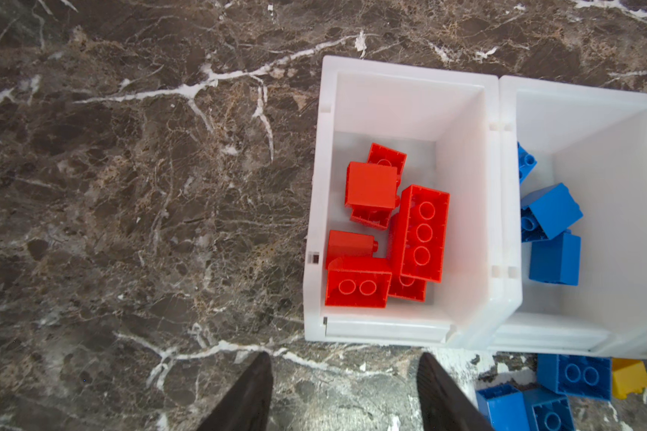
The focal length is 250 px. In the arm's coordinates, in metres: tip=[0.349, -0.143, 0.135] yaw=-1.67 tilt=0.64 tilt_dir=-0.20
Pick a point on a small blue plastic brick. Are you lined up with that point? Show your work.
Small blue plastic brick: at (500, 402)
Spot straight below the gripper: (332, 323)
Gap right in the image ≈ 0.137 m
Gap up in the image ≈ -0.066 m
Image right, in the arm's axes = (cos(yaw), sin(yaw)) = (cos(-1.67), sin(-1.67)) = (-0.099, -0.995)
Image up, in the arm's axes = (-sin(yaw), cos(yaw)) = (0.995, -0.099)
Move = gap right × image right + gap up × image up = 0.137 × (-0.099, -0.995) + (-0.066) × (0.995, -0.099) = (-0.079, -0.130) m
New position = tip + move = (0.349, -0.143) + (-0.079, -0.130) = (0.270, -0.273) m
Length of the move = √((-0.079)² + (-0.130)²) = 0.152 m
Lined up (within 0.02 m)? 0.152 ≥ 0.02, so no
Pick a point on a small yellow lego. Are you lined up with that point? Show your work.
Small yellow lego: at (630, 380)
Spot straight below the gripper: (332, 323)
Gap right in the image ≈ 0.254 m
Gap up in the image ≈ -0.054 m
Image right, in the arm's axes = (cos(yaw), sin(yaw)) = (cos(-1.67), sin(-1.67)) = (-0.099, -0.995)
Image up, in the arm's axes = (-sin(yaw), cos(yaw)) = (0.995, -0.099)
Move = gap right × image right + gap up × image up = 0.254 × (-0.099, -0.995) + (-0.054) × (0.995, -0.099) = (-0.079, -0.247) m
New position = tip + move = (0.349, -0.143) + (-0.079, -0.247) = (0.270, -0.390) m
Length of the move = √((-0.079)² + (-0.247)²) = 0.259 m
Lined up (within 0.02 m)? 0.259 ≥ 0.02, so no
